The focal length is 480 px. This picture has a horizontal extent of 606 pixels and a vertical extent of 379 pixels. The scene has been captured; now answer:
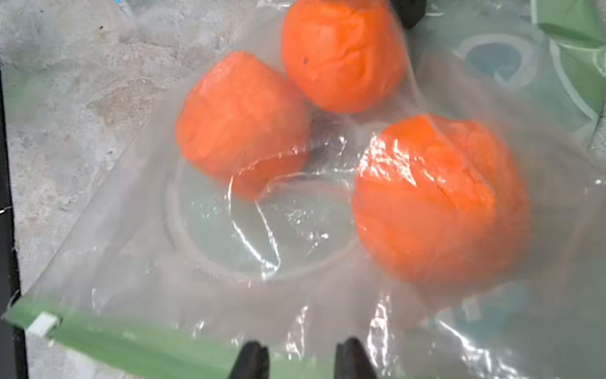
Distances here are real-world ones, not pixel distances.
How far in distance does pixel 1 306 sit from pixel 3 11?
0.850 ft

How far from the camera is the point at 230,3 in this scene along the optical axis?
1.089ft

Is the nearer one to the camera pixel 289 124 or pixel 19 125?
pixel 289 124

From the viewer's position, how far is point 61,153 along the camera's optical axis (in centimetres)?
29.7

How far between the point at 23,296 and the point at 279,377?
0.147 m

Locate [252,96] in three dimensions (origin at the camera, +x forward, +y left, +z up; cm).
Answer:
(21.6, 2.3, 4.0)

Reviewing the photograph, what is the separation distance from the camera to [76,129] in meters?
0.304

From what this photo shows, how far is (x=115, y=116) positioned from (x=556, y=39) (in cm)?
26.4

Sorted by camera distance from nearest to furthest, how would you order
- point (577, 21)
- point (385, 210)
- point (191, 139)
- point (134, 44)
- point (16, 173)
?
point (385, 210)
point (191, 139)
point (577, 21)
point (16, 173)
point (134, 44)

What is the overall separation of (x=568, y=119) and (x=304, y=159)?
0.430 feet

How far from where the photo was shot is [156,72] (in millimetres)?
314

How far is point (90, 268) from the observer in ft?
0.834

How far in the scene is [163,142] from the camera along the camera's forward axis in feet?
0.927

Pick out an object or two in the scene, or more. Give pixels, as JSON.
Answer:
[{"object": "zip-top bag", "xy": [110, 258]}]

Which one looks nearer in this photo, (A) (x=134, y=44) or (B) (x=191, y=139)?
(B) (x=191, y=139)

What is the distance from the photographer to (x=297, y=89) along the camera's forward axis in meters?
0.221

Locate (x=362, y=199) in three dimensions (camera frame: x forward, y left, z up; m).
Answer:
(0.180, -0.021, -0.002)

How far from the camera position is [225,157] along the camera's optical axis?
217 mm
